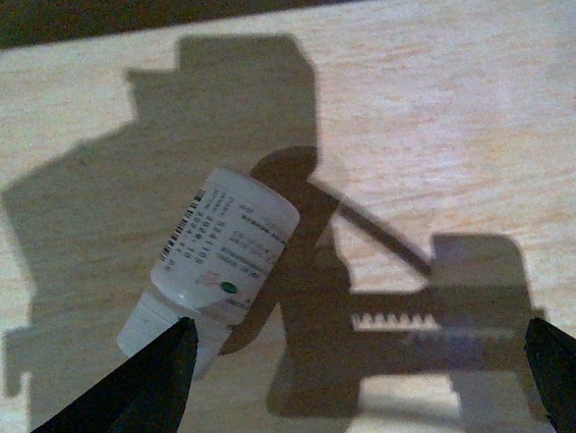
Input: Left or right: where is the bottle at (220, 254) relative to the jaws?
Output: left
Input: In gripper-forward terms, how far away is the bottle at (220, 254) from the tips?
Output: 0.5 in
